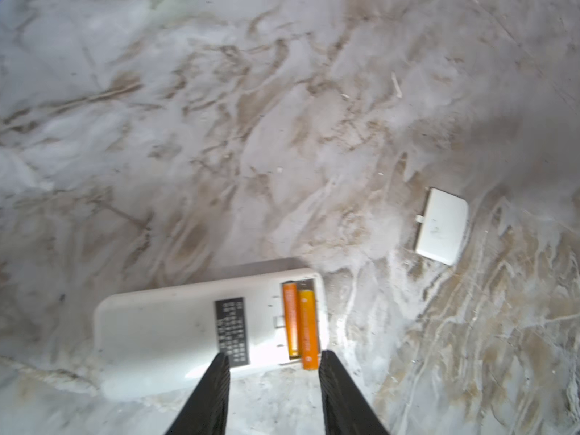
### How far would I have to move to get from the surface at (276, 274) to the surface at (448, 211) in a straight line, in centimeters?
around 13.9 centimetres

### How far would I have to move to get from the surface at (476, 190) to the surface at (259, 333) in a straight line, in centimeters?
around 19.8 centimetres

### How far would I have to move to get from the surface at (161, 168) to the surface at (98, 191) in a straight line, in centimeters?
around 3.9 centimetres

### What's the depth to the surface at (259, 333), in centimeters?
around 14.1 centimetres

### How far does the surface at (161, 168) lie from the point of view of this shot, in centimeters?
around 15.0 centimetres

### The surface at (476, 190) is how far from the camera, in centimeters?
around 20.7 centimetres

### The surface at (276, 274) is how far from the camera, in centimeters?
around 15.0 centimetres

### What is the depth value of the surface at (240, 413), in centimeters?
around 15.3 centimetres

